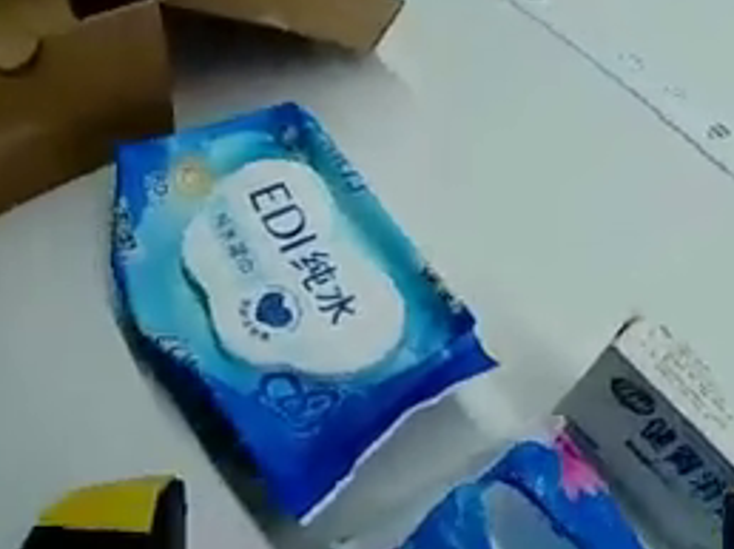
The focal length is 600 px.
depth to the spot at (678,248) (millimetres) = 314
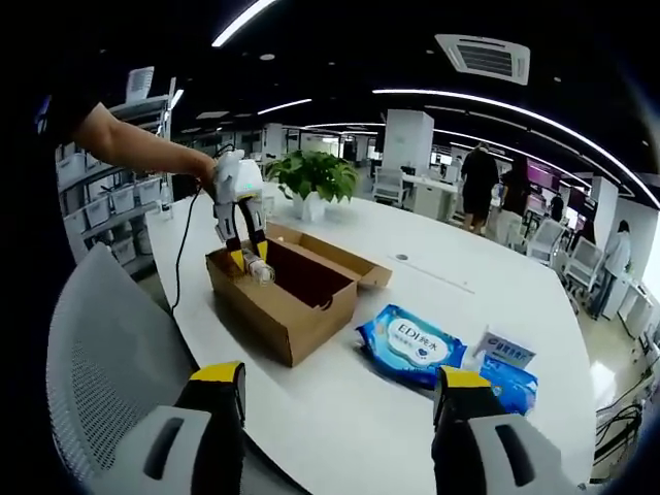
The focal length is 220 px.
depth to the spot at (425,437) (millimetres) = 206
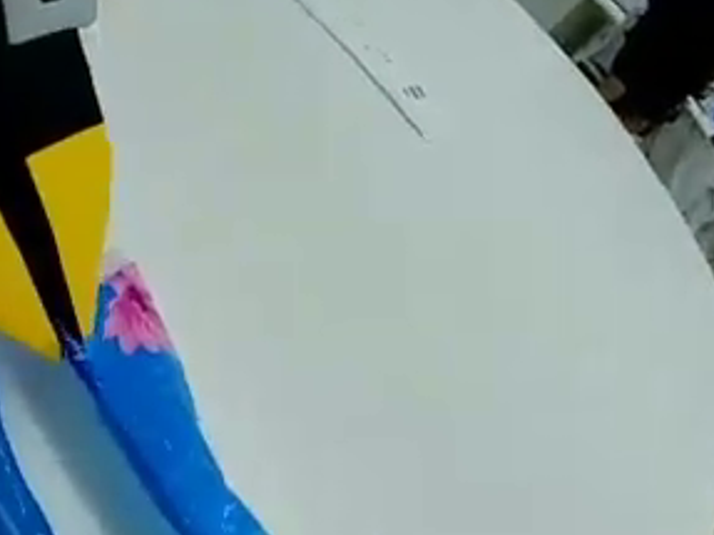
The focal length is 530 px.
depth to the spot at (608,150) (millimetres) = 656
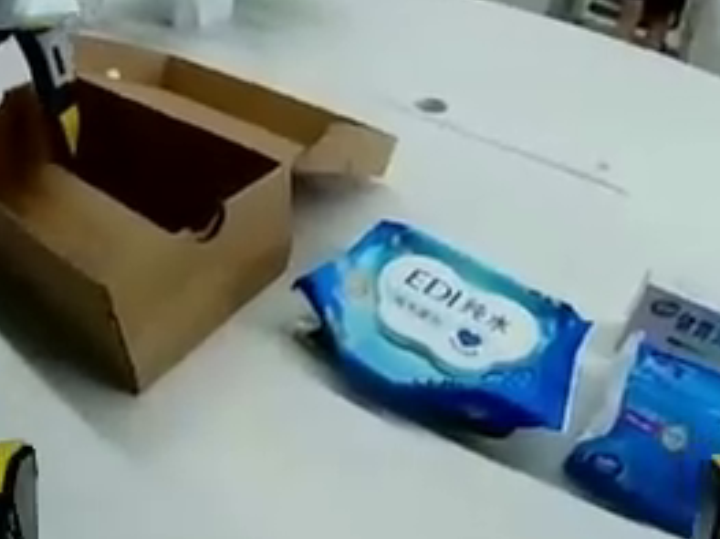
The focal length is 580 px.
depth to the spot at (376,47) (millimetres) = 811
